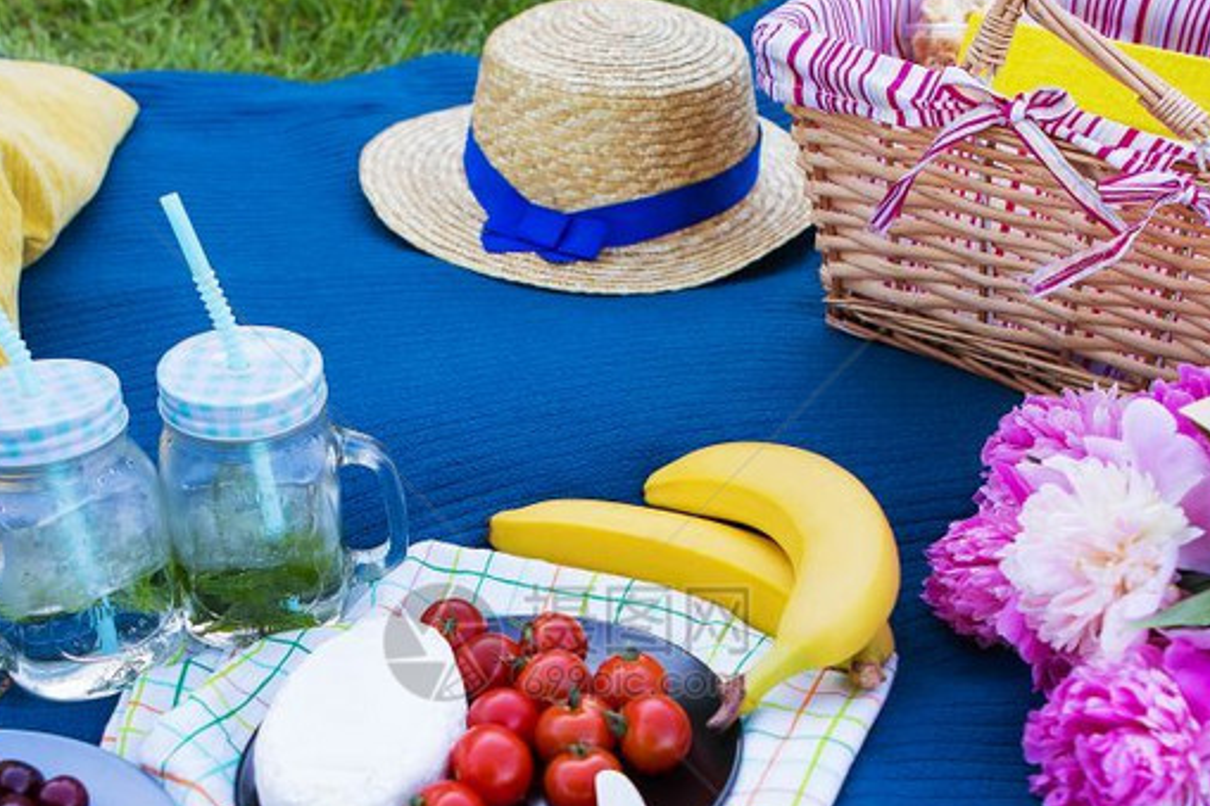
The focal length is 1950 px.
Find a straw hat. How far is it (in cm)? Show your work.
Pixel: (595, 153)
Endpoints: (362, 172), (790, 139)
Apparent size = sqrt((790 - 362)^2 + (172 - 139)^2) = 429 px
Actual size: about 26.2 cm
Depth = focal length * actual size / apparent size = 1950 * 26.2 / 429 = 119.1 cm
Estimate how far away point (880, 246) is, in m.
1.056
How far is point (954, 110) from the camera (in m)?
0.944
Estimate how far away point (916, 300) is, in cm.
106.3
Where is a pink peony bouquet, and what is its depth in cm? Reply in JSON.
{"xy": [1156, 624], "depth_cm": 78.0}
